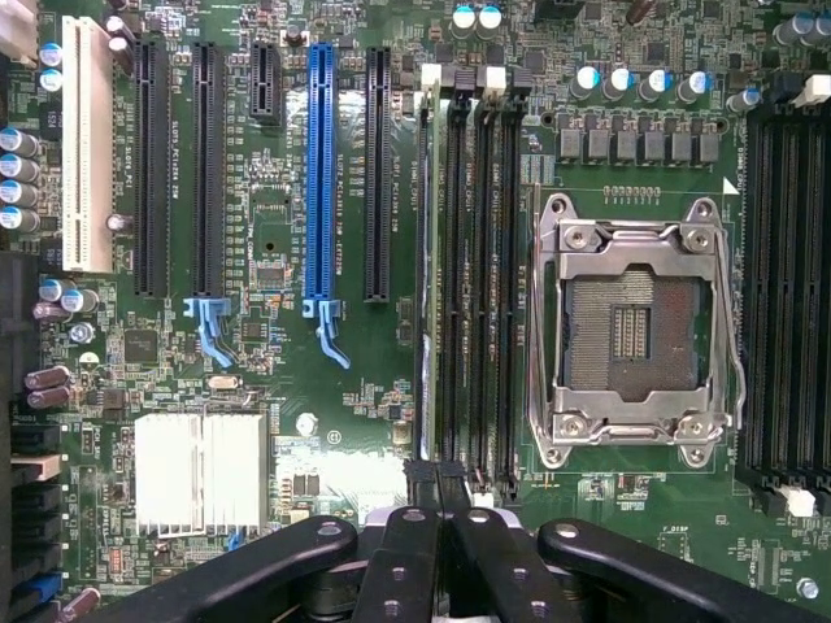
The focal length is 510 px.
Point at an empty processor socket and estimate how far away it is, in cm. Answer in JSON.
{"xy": [636, 331], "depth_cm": 19.1}
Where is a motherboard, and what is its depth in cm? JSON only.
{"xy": [287, 209], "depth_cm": 18.9}
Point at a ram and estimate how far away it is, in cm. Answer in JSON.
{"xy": [427, 260], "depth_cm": 18.7}
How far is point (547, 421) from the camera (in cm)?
19.2
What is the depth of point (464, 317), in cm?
19.0
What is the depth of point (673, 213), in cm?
19.4
